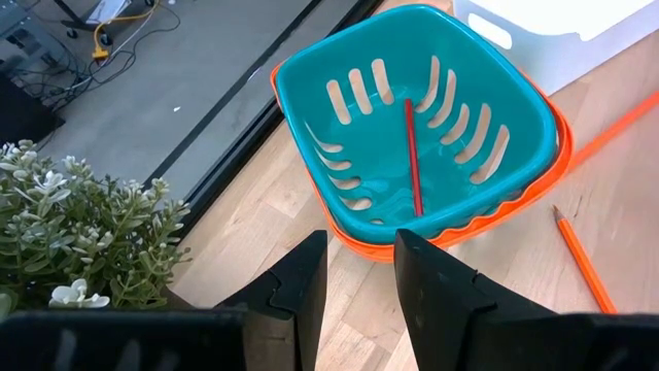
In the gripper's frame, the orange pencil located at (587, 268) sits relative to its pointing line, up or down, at 83 millimeters down.
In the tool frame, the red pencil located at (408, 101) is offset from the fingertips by 73 millimeters to the right, 20 millimeters up and 285 millimeters forward.
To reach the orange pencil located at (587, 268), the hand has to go right.
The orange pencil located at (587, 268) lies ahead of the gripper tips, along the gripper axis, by 113 millimeters.
